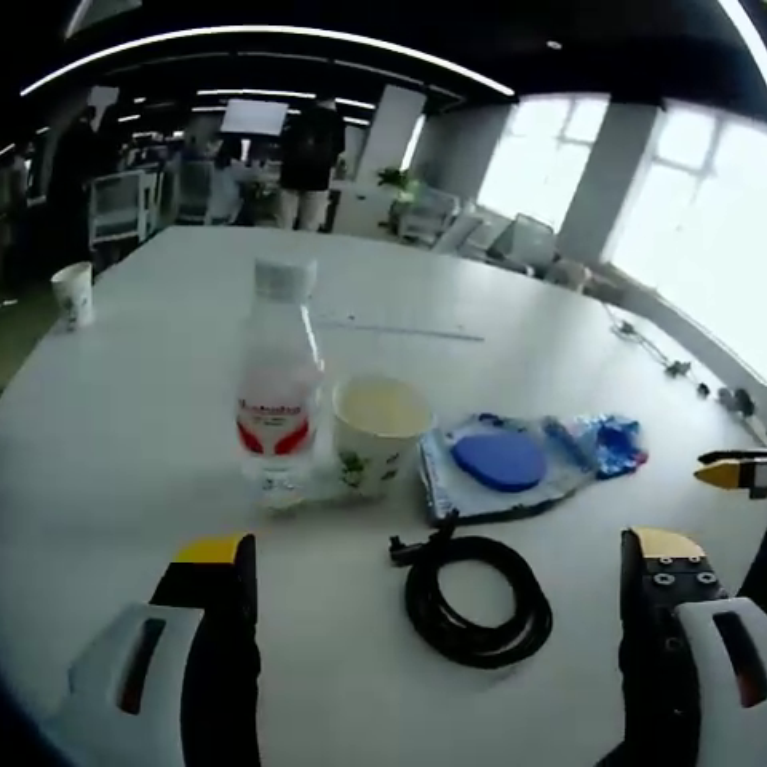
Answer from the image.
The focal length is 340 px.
Operator: Does the paper cup seen at 384,414 stretch wider than 8cm?
Robot: no
Operator: Please tell me how long the paper cup seen at 384,414 is. (in cm) Leave out the unit.
Robot: 9.0
Operator: distance from camera to the paper cup seen at 384,414? (in cm) Leave out the unit.
Robot: 26.7
